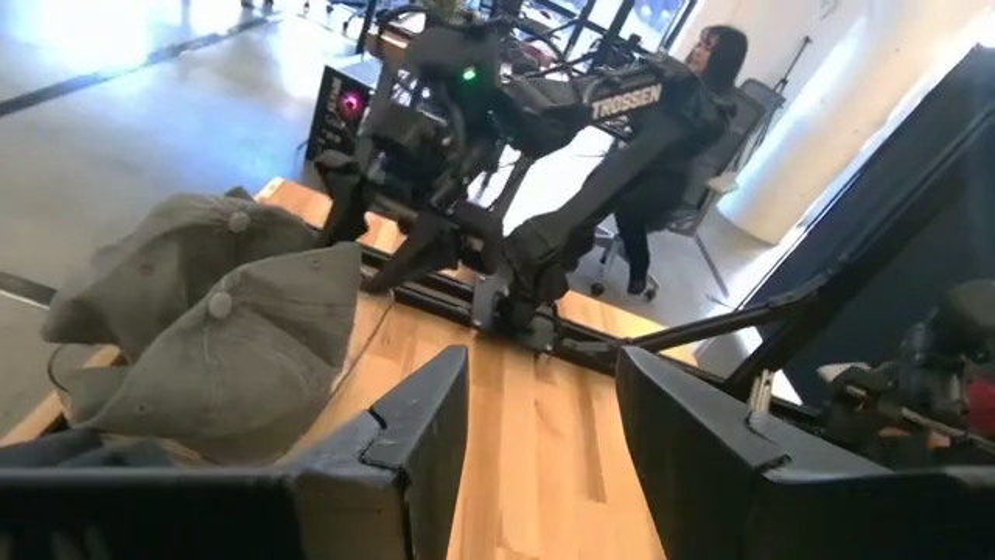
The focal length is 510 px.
How much do the fingers need to go left or right to get in line with the grey hat near (205, 234) (cm)? Leave out the unit. Use signs: + is right. Answer: -23.0
What forward advance puts the fingertips level with the grey hat near (205, 234) (cm)? Leave out the unit. Answer: 26.4
